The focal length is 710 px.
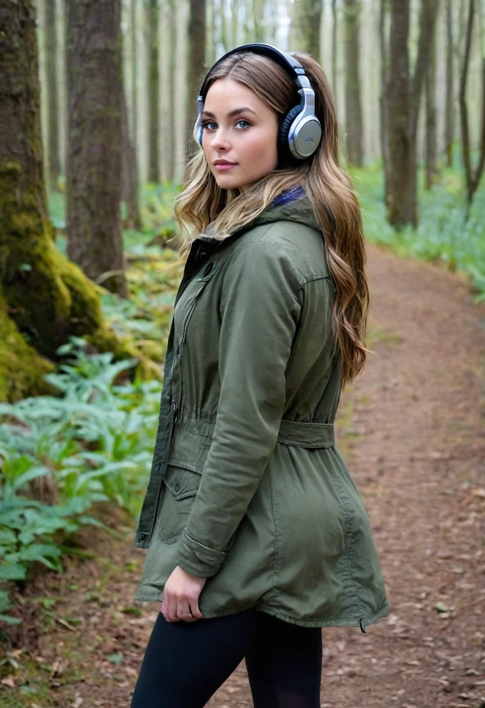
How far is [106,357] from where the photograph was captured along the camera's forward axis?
534 cm

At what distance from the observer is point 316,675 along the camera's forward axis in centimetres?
195

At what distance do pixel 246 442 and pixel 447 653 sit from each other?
248 cm

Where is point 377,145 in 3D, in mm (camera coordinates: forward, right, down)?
(55406, 10503, -16265)

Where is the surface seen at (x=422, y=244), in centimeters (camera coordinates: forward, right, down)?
(1445, 365, -222)

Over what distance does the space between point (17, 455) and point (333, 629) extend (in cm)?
200

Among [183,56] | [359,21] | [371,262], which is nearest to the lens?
[371,262]

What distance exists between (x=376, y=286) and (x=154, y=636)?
1090 centimetres

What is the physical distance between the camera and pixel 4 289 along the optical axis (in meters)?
5.27

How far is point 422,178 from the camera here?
88.5 feet

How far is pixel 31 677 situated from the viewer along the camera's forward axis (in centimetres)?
306

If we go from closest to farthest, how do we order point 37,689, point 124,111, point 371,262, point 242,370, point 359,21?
point 242,370 < point 37,689 < point 124,111 < point 371,262 < point 359,21

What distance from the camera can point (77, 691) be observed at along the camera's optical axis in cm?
311

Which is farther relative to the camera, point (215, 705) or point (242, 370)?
point (215, 705)

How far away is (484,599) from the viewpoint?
3953 mm

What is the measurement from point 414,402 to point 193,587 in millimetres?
5897

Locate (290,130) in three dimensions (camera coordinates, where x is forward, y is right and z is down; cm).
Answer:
(183, 12, -58)

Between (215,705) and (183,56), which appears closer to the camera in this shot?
(215,705)

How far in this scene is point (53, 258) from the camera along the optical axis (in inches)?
218

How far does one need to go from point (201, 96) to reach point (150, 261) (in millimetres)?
8900

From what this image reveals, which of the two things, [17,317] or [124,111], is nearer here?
[17,317]

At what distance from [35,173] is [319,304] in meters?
4.06

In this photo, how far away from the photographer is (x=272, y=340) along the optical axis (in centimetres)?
164
